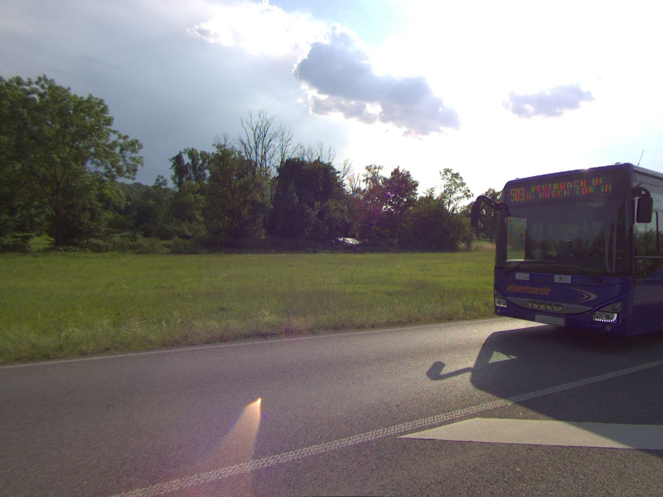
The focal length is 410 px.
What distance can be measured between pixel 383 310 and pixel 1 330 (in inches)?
302

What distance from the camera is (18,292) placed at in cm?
1298

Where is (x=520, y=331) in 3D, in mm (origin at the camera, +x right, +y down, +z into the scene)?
(3608, 1520, 7596)

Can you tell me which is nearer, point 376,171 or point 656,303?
point 656,303

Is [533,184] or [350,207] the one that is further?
[350,207]

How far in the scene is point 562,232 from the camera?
9.50m

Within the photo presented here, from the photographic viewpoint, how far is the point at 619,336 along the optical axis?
7.10 meters

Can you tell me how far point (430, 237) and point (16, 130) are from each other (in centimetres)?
5422

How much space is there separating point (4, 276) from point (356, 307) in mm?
16897

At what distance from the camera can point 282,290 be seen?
13525 mm

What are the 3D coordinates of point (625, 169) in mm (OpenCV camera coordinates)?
(5228, -1345, 6996)

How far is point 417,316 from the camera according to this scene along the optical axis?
9.28m

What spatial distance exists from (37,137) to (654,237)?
136ft

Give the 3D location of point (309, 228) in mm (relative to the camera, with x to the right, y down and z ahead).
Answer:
(-2686, -2373, 50618)

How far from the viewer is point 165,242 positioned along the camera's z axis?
130 feet

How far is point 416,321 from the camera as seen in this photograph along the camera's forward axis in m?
8.64

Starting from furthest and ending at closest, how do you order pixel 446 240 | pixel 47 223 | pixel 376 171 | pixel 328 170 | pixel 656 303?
pixel 446 240 → pixel 376 171 → pixel 328 170 → pixel 47 223 → pixel 656 303

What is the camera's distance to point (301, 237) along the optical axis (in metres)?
48.4

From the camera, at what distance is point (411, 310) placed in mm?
9376

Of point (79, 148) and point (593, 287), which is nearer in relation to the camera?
point (593, 287)

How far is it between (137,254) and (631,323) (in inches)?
1276

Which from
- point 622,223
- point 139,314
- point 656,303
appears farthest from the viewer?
point 139,314

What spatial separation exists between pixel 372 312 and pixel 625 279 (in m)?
5.37
